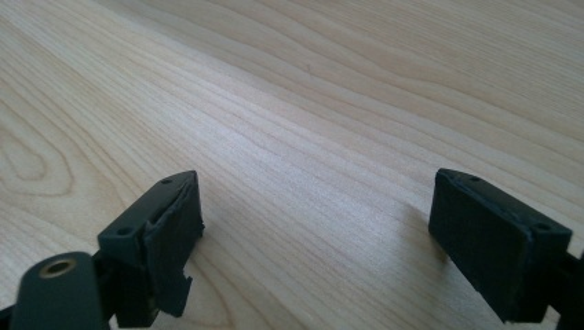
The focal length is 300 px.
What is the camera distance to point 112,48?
5.82 inches

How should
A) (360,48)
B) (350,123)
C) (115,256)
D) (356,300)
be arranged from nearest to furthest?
(115,256) → (356,300) → (350,123) → (360,48)

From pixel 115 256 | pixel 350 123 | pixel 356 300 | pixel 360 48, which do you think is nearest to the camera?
pixel 115 256

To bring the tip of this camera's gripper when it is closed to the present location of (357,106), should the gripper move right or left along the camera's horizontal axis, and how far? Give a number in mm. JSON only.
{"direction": "right", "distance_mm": 20}

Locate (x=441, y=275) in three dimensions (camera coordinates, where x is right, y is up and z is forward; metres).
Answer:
(0.049, -0.037, 0.098)

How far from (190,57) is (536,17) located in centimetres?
18.2

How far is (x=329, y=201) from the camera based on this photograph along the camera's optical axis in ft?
0.36

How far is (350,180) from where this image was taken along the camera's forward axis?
114 millimetres

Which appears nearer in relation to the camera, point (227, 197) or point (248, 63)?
point (227, 197)

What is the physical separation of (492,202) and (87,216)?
4.98 inches

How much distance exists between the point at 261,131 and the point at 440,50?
0.10 m

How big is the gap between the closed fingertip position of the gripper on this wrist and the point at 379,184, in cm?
2.4

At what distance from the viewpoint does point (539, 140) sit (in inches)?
4.79

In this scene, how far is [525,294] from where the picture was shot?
6.2cm

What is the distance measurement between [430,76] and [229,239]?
11.5 centimetres

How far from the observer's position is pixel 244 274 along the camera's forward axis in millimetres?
99

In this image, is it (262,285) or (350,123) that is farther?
(350,123)

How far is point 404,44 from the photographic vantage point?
14.9 centimetres

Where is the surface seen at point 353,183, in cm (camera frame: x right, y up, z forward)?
(2.3, -0.7, 11.4)

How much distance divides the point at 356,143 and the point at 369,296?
5.7cm

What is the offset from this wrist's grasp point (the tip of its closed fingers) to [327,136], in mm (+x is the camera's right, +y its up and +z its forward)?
(6, 18, 11)

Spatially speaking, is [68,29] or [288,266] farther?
[68,29]

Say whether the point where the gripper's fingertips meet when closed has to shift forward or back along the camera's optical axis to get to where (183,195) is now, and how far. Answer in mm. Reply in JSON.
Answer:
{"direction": "back", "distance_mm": 36}

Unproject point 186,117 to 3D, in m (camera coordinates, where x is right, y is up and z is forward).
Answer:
(-0.045, 0.020, 0.128)

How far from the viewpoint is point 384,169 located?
0.381ft

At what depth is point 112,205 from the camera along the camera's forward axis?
10.9 cm

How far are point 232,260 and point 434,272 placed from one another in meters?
0.07
